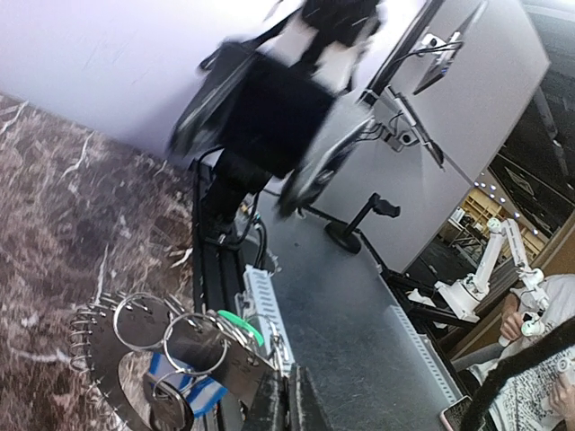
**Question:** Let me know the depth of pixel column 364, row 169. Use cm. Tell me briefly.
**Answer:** Seen from the camera, pixel column 364, row 169 lies at a depth of 103.5 cm.

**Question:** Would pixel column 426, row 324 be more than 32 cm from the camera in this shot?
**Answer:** yes

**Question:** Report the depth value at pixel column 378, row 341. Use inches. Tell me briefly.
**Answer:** Pixel column 378, row 341 has a depth from the camera of 19.5 in.

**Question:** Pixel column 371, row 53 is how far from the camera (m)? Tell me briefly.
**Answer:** Measured from the camera, pixel column 371, row 53 is 0.653 m away.

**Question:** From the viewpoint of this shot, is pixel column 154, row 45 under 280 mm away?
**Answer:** no

